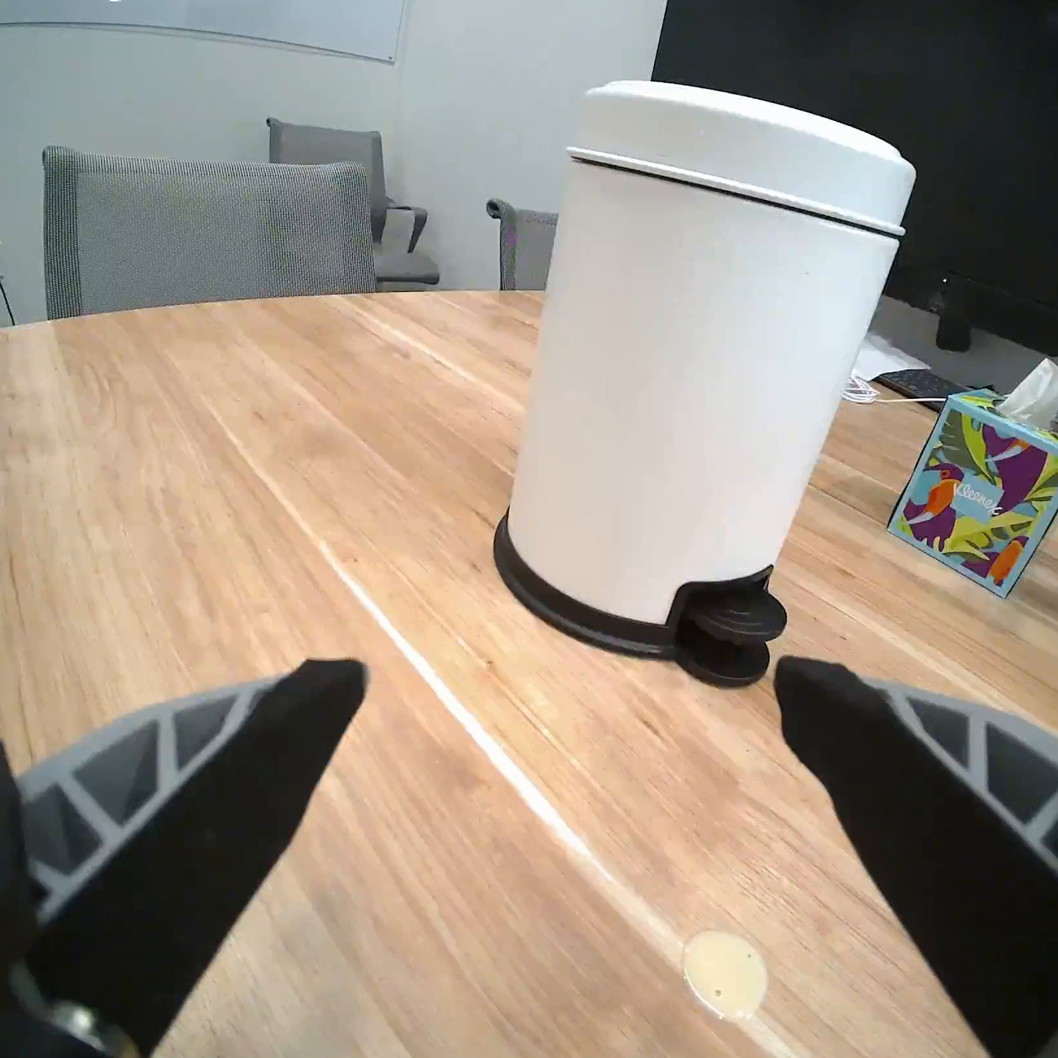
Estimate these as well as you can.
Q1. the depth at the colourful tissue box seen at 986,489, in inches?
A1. about 18.7 in

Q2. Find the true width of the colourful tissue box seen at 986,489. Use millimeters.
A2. about 112 mm

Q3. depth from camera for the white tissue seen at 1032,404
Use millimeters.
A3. about 455 mm

